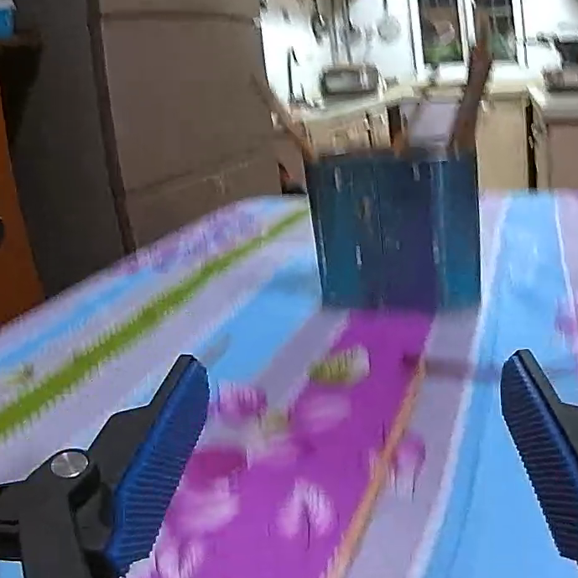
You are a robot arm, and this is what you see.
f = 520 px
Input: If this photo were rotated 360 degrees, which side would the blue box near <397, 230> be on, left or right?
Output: right
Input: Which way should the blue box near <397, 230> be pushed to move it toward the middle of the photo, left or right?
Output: left
